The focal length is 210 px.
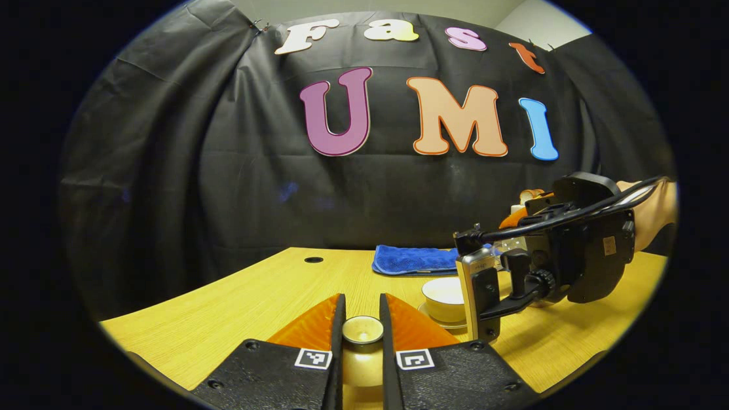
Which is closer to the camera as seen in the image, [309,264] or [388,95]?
[309,264]

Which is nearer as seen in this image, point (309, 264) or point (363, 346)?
point (363, 346)

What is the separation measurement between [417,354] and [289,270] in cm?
46.3

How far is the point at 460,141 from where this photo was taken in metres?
0.592

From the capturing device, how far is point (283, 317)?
243 mm

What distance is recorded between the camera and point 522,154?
0.572m

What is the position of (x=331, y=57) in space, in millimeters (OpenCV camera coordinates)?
(-130, -652, 619)

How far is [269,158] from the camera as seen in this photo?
66.6 cm

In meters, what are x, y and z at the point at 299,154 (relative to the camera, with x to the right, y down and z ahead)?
(-0.219, -0.192, 0.664)

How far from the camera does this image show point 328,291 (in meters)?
0.351

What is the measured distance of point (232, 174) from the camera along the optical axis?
0.590 metres

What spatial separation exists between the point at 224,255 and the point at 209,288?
1.114 ft

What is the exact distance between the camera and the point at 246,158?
62.4cm

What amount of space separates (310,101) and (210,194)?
1.615ft

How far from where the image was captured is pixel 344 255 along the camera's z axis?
618 mm

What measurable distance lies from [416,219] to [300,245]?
1.318 feet

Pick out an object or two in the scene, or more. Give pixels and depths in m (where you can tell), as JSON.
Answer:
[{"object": "folded blue cloth", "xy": [414, 260], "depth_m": 0.435}, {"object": "open teacup", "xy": [443, 292], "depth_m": 0.235}, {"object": "wooden table", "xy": [260, 306], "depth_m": 0.267}, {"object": "cream teacup lid", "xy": [363, 358]}]
